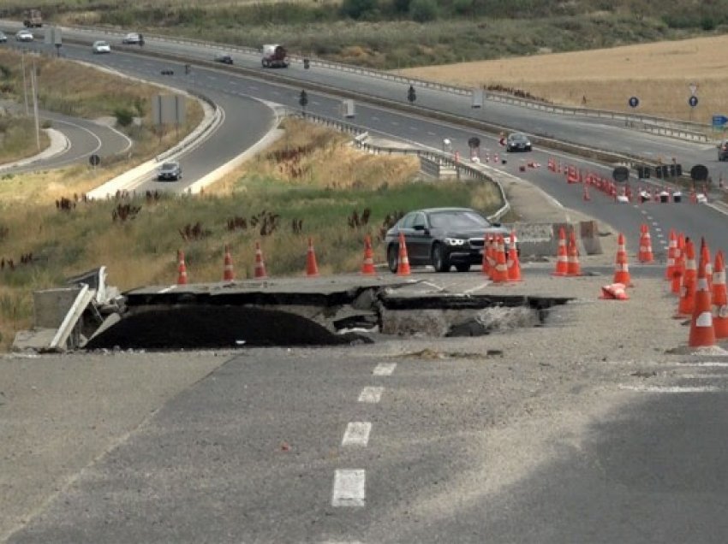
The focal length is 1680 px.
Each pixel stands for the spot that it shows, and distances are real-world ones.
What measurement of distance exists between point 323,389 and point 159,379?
1.65m

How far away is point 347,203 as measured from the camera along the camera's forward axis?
1938 inches

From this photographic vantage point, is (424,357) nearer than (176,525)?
No

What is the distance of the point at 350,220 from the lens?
4212cm

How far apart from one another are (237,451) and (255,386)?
8.95 ft

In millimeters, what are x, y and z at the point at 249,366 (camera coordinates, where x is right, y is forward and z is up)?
(-935, 13734, -774)

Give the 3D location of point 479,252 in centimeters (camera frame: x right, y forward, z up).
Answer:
(200, 2912, 33)

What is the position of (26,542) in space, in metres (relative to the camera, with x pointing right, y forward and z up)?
(-1.53, 7.63, -1.23)

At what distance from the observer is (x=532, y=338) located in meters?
16.0

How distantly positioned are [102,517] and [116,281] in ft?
83.6

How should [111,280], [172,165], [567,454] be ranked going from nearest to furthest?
[567,454] → [111,280] → [172,165]

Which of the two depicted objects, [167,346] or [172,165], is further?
[172,165]

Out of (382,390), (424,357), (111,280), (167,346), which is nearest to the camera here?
(382,390)

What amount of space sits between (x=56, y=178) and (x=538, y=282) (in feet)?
189

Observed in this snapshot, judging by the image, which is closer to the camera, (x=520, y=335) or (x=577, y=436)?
(x=577, y=436)

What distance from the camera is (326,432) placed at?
1023cm

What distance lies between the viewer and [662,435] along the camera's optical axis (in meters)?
9.97

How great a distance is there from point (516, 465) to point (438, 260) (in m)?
20.3

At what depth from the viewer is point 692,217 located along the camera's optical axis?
45812 mm

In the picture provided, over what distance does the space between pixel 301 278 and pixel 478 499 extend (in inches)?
770

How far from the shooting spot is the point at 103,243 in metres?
43.0

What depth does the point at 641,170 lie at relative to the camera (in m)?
61.5

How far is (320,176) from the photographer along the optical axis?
73.6 m
